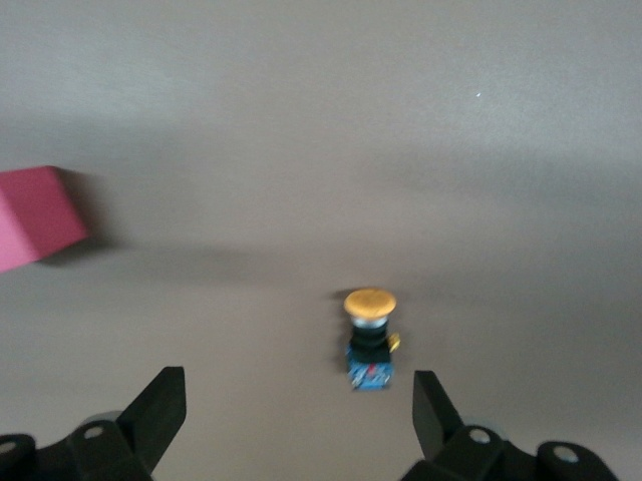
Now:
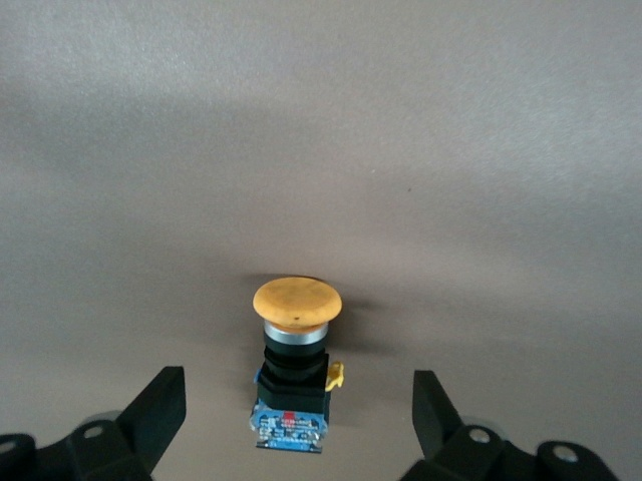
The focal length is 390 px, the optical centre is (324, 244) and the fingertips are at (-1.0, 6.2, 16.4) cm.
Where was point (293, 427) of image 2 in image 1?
[374, 374]
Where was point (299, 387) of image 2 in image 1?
[375, 350]
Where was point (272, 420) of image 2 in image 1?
[361, 372]
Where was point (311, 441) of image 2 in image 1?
[383, 382]
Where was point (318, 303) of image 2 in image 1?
[381, 303]
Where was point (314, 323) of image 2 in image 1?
[379, 315]
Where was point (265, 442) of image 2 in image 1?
[357, 387]
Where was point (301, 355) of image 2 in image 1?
[373, 333]
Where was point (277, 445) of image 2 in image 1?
[364, 388]
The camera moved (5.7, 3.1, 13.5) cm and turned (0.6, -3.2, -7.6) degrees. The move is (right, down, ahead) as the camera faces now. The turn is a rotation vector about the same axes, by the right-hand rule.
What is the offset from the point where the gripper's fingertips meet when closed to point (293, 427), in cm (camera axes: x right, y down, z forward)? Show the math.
Match in image 1: (374, 374)
Lens distortion: small
With the camera's turn undone = (374, 374) rotated by (-0.6, 3.2, 7.6) degrees = (378, 387)
Disparity in x = 378 - 293 = 85 px
Pixels from centre = 378 - 324 = 54 px
Depth = (focal length × move right - pixels from centre × move ahead) / disparity = (390 × 5.7 - 54 × 13.5) / 85 = (2223 - 729) / 85 = 1494 / 85 = 17.6 cm
Right of the camera = (x - centre x) × depth / focal length = (293 - 324) × 17.6 / 390 = -1.4 cm
Down from the camera = (y - centre y) × depth / focal length = (427 - 244) × 17.6 / 390 = 8.3 cm
Offset = (right, down, depth) - fingertips = (-1.4, 8.3, 17.6) - (-1.0, 6.2, 16.4) = (-0.4, 2.1, 1.2) cm
Between the fingers? no
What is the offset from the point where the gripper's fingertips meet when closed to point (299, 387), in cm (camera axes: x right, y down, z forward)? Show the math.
Match in image 1: (375, 350)
Lens distortion: small
With the camera's turn undone = (375, 350) rotated by (-0.6, 3.2, 7.6) degrees = (382, 363)
Disparity in x = 382 - 299 = 83 px
Pixels from centre = 382 - 324 = 58 px
Depth = (focal length × move right - pixels from centre × move ahead) / disparity = (390 × 5.7 - 58 × 13.5) / 83 = (2223 - 783) / 83 = 1440 / 83 = 17.3 cm
Right of the camera = (x - centre x) × depth / focal length = (299 - 324) × 17.3 / 390 = -1.1 cm
Down from the camera = (y - centre y) × depth / focal length = (387 - 244) × 17.3 / 390 = 6.3 cm
Offset = (right, down, depth) - fingertips = (-1.1, 6.3, 17.3) - (-1.0, 6.2, 16.4) = (-0.1, 0.1, 0.9) cm
Between the fingers? maybe
